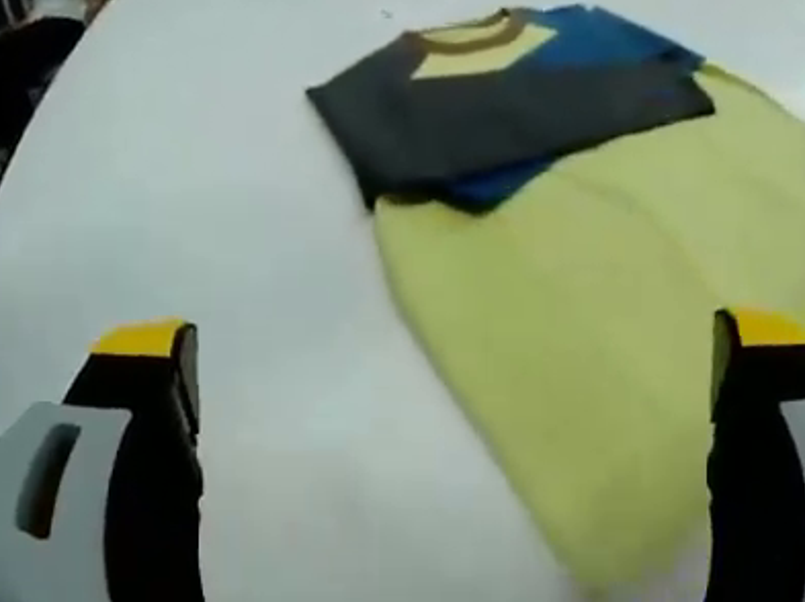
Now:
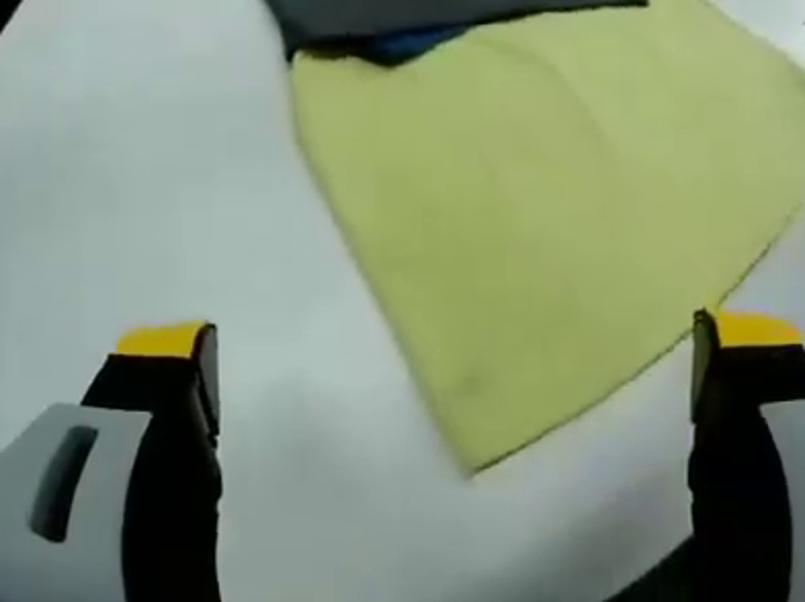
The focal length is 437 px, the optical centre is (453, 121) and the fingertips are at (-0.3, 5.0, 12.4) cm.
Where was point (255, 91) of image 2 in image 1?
[337, 246]
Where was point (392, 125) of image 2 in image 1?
[490, 287]
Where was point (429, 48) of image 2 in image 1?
[512, 190]
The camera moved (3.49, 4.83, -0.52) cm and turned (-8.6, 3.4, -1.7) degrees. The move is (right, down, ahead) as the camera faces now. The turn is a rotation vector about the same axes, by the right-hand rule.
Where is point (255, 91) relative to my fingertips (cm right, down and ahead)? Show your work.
Match in image 1: (337, 246)
Lens distortion: too large to triangulate
Estimated depth ~ 24.0 cm
Right of the camera ~ -11.8 cm
Down from the camera ~ -1.8 cm
From the fingertips = (right, down, depth) - fingertips = (-11.8, -1.8, 24.0) - (-0.3, 5.0, 12.4) = (-11.5, -6.8, 11.6) cm
Between the fingers? no
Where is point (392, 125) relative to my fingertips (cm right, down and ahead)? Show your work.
Match in image 1: (490, 287)
Lens distortion: too large to triangulate
Estimated depth ~ 22.2 cm
Right of the camera = (x - centre x) * depth / focal length = (392 - 453) * 22.2 / 437 = -3.1 cm
Down from the camera = (y - centre y) * depth / focal length = (125 - 121) * 22.2 / 437 = 0.2 cm
From the fingertips = (right, down, depth) - fingertips = (-3.1, 0.2, 22.2) - (-0.3, 5.0, 12.4) = (-2.8, -4.8, 9.8) cm
Between the fingers? no
